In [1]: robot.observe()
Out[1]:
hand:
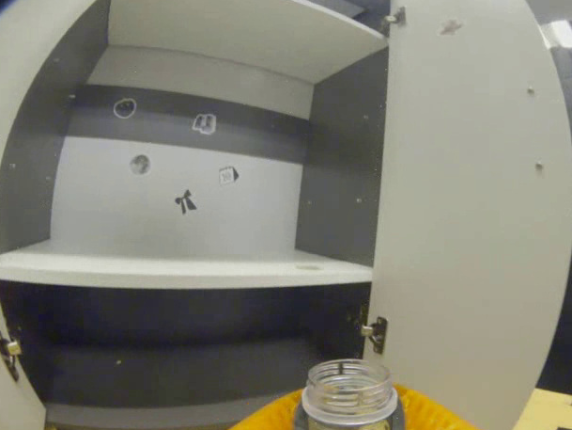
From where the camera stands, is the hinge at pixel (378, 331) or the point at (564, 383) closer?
the hinge at pixel (378, 331)
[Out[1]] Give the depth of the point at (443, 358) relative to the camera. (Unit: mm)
roughly 269 millimeters
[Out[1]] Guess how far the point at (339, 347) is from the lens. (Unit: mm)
roughly 449 millimeters
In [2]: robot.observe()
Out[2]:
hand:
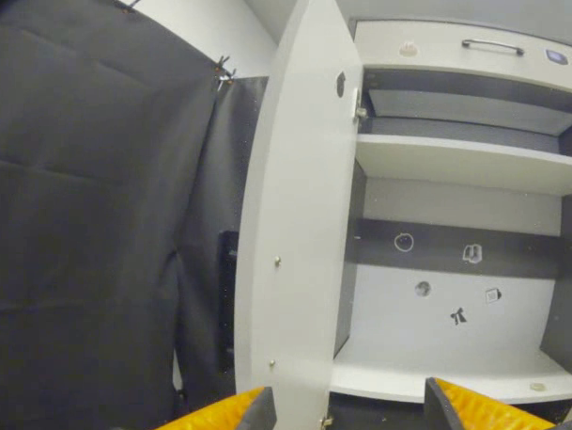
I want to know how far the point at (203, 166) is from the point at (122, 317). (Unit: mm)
roughly 690 millimeters
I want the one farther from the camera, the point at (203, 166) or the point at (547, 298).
the point at (203, 166)
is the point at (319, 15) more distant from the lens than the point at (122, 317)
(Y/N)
N
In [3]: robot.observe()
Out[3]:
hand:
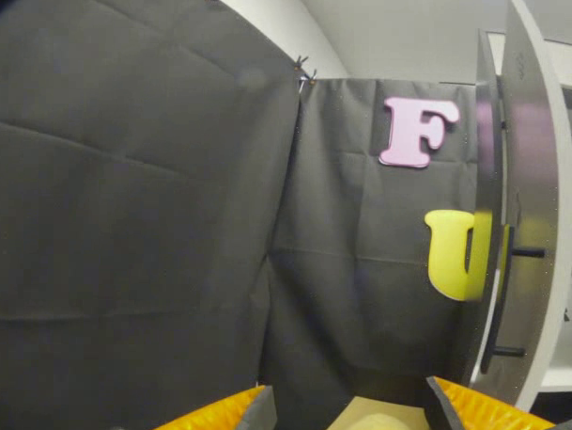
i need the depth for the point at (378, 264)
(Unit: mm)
roughly 911 millimeters
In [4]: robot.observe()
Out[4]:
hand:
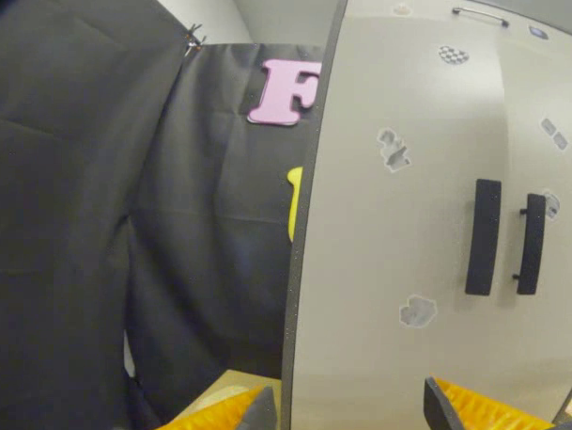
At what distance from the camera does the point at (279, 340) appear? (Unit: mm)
roughly 853 millimeters
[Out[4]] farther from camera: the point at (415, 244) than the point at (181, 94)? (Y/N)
N
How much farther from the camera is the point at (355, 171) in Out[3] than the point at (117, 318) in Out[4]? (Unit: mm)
232 millimeters
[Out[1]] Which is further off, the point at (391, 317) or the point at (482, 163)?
the point at (391, 317)
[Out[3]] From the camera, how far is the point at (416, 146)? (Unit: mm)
roughly 993 millimeters
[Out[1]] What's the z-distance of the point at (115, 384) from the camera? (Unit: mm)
roughly 323 millimeters
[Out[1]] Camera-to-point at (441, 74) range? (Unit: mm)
roughly 322 millimeters
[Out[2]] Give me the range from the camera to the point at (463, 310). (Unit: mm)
roughly 584 millimeters
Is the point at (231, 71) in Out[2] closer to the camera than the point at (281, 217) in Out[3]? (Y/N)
N
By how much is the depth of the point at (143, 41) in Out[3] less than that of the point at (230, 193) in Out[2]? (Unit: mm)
459 millimeters
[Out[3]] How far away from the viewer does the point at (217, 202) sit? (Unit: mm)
roughly 888 millimeters
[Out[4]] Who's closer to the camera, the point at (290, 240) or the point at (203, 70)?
the point at (290, 240)
